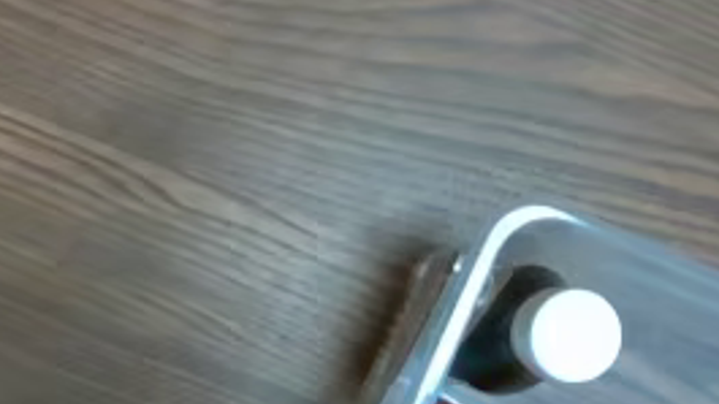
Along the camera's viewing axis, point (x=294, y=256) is 38.8 centimetres out.
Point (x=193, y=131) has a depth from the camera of 38.3 centimetres.
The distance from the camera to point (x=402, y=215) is 39.9 centimetres.
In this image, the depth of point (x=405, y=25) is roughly 40.7 centimetres.
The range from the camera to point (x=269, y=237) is 38.6 centimetres.
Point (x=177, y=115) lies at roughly 38.2 centimetres from the camera.
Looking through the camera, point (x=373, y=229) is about 39.6 centimetres away.
